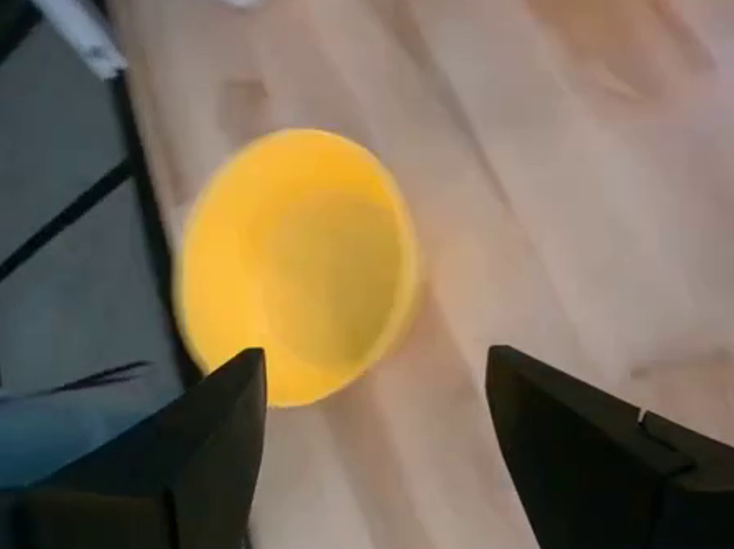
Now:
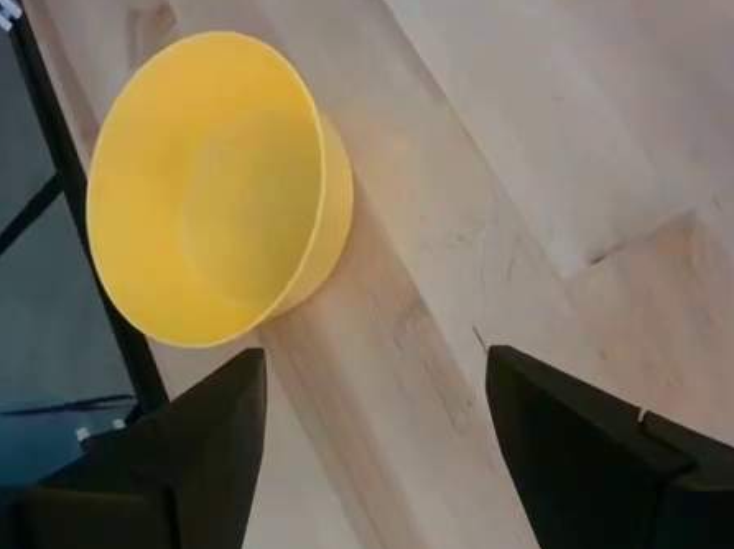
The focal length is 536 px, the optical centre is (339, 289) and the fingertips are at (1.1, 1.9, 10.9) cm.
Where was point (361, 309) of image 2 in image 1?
[416, 388]
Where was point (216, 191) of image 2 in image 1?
[294, 260]
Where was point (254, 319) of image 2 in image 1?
[331, 387]
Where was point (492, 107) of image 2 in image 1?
[557, 227]
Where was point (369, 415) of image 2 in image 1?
[415, 486]
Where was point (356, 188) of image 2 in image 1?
[426, 279]
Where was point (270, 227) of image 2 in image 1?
[343, 301]
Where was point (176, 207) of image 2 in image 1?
[258, 272]
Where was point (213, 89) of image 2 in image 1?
[302, 173]
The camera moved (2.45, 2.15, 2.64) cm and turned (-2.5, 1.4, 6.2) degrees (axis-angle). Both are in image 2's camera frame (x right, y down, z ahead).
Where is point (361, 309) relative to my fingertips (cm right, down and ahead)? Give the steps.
In image 1: (416, 388)
Lens distortion: small
Without the rotation = (416, 388) rotated by (2.5, -1.4, -6.2) degrees = (411, 356)
Shift in x = 411 - 361 = 50 px
Pixels from centre = 411 - 339 = 72 px
Depth = (focal length * move right - pixels from centre * move ahead) / shift = (536 * 2.45 - 72 * 2.64) / 50 = (1313.2 - 190.08) / 50 = 1123.12 / 50 = 22.5 cm
Right of the camera = (x - centre x) * depth / focal length = (361 - 339) * 22.5 / 536 = 0.9 cm
Down from the camera = (y - centre y) * depth / focal length = (309 - 289) * 22.5 / 536 = 0.8 cm
From the fingertips = (right, down, depth) - fingertips = (0.9, 0.8, 22.5) - (1.1, 1.9, 10.9) = (-0.2, -1.1, 11.6) cm
If I closed now, would that point be between the fingertips? no
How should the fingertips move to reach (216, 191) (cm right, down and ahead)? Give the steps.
In image 1: (294, 260)
Lens distortion: small
Without the rotation = (294, 260) rotated by (2.5, -1.4, -6.2) degrees = (276, 242)
Shift in x = 276 - 216 = 60 px
Pixels from centre = 276 - 339 = -63 px
Depth = (focal length * move right - pixels from centre * move ahead) / shift = (536 * 2.45 - (-63) * 2.64) / 60 = (1313.2 - (-166.32)) / 60 = 1479.52 / 60 = 24.7 cm
Right of the camera = (x - centre x) * depth / focal length = (216 - 339) * 24.7 / 536 = -5.7 cm
Down from the camera = (y - centre y) * depth / focal length = (191 - 289) * 24.7 / 536 = -4.5 cm
From the fingertips = (right, down, depth) - fingertips = (-5.7, -4.5, 24.7) - (1.1, 1.9, 10.9) = (-6.8, -6.4, 13.8) cm
If I closed now, would that point be between the fingertips? no
